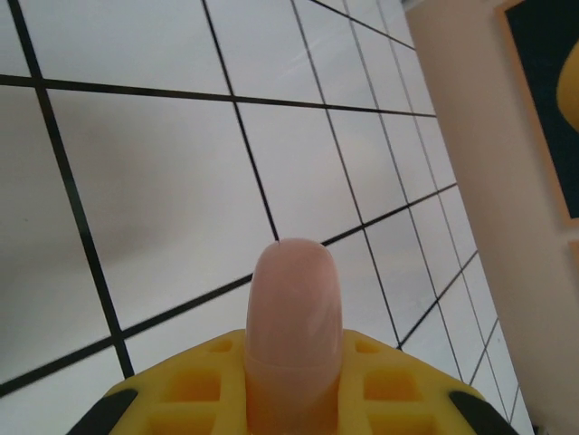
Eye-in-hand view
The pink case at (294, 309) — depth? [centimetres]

Approx. 7.0 cm

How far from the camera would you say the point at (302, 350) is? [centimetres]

Approx. 6.8 cm

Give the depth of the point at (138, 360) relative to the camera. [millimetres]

Approx. 137 mm

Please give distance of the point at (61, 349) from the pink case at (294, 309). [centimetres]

Approx. 9.6 cm

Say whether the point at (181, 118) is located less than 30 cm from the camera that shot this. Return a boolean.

True

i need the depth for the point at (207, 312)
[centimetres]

Approx. 16.4 cm

